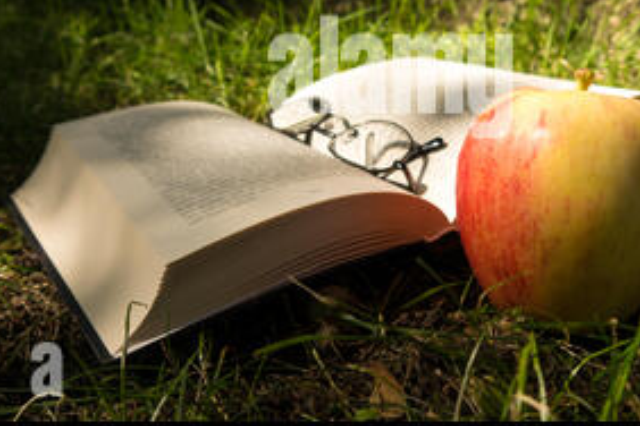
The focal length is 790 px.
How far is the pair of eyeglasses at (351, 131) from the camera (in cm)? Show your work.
Endpoints: (278, 126), (424, 191)
Actual size ≈ 7.2 cm
Size in pixels = √((424 − 278)² + (191 − 126)²) = 160 px
Depth = focal length × actual size / size in pixels = 790 × 7.2 / 160 = 35.5 cm
